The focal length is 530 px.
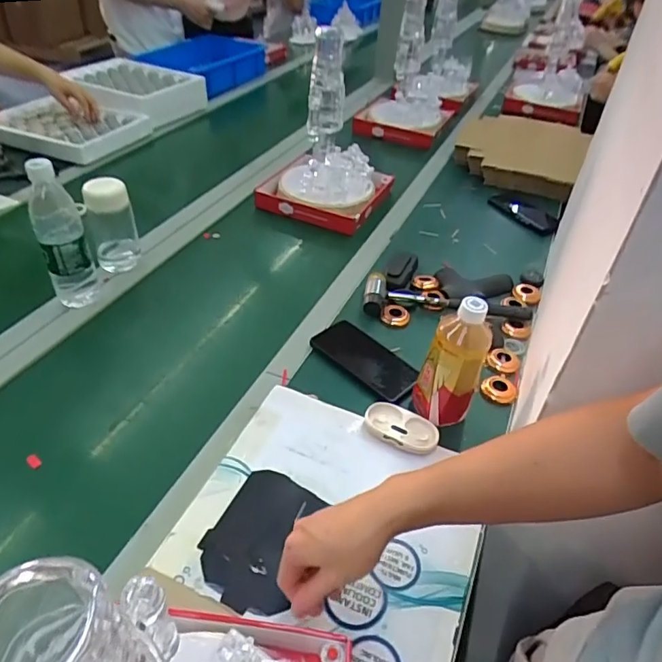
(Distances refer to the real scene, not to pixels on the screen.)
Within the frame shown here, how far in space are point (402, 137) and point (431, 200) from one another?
393 millimetres

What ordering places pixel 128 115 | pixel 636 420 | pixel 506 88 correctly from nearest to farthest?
pixel 636 420, pixel 128 115, pixel 506 88

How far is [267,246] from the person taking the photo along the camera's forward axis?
1.170m

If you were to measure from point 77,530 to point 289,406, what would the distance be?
0.411m

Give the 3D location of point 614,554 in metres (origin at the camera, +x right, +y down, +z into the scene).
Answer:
(0.316, 0.250, 0.591)

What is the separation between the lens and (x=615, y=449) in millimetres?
383

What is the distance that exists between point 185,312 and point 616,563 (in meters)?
0.841

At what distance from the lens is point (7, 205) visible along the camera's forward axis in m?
1.075

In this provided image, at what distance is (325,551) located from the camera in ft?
1.416

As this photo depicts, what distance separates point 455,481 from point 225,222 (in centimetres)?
77.5

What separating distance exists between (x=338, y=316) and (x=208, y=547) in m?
0.410

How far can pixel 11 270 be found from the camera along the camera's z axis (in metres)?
1.145

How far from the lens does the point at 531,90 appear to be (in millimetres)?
1773

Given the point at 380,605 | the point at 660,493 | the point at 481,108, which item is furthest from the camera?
the point at 481,108

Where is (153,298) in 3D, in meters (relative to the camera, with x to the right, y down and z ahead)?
(-0.338, -0.062, 1.011)

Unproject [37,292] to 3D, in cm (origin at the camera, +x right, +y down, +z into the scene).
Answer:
(-66.4, -8.7, 119.7)

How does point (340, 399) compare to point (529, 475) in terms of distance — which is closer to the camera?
point (529, 475)

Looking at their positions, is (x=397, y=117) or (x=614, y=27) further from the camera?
(x=614, y=27)

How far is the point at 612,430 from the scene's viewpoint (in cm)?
38.5

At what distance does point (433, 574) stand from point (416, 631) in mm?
60

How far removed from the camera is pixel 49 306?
0.814 meters

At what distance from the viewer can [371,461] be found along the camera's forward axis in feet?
2.110

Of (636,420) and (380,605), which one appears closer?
(636,420)
